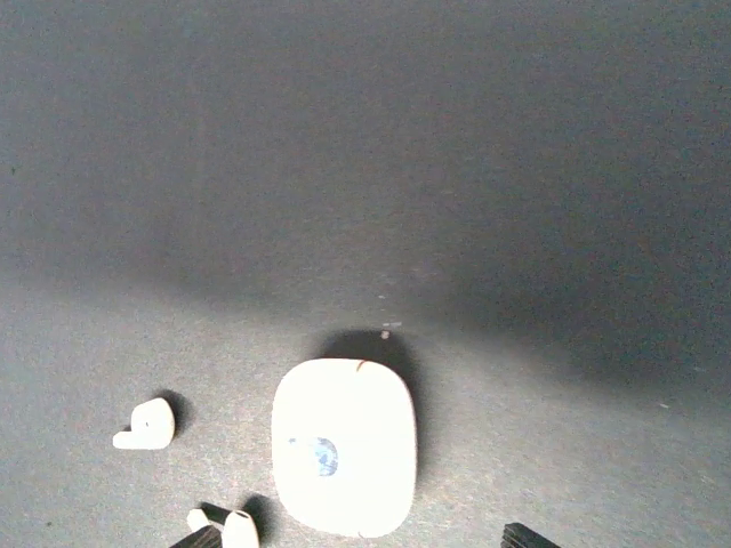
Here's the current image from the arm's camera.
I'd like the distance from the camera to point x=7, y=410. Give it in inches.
9 inches

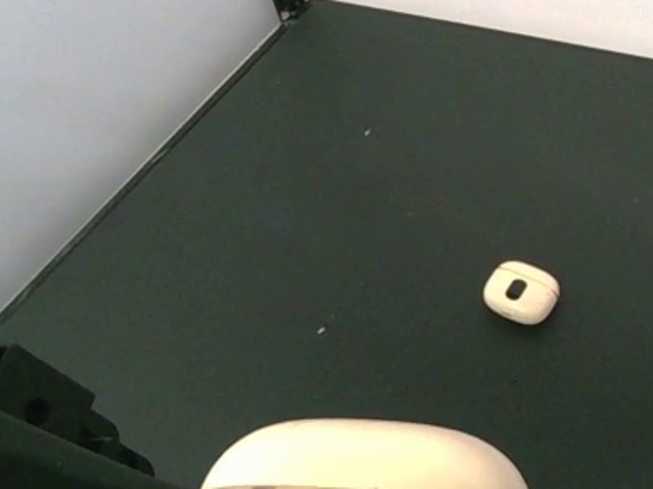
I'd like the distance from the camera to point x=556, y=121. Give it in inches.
26 inches

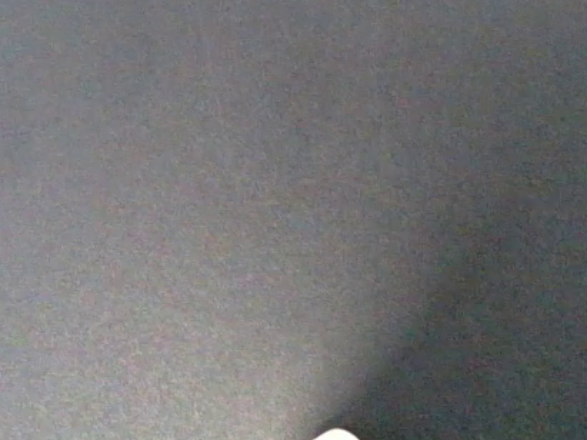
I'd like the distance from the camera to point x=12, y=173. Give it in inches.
6 inches

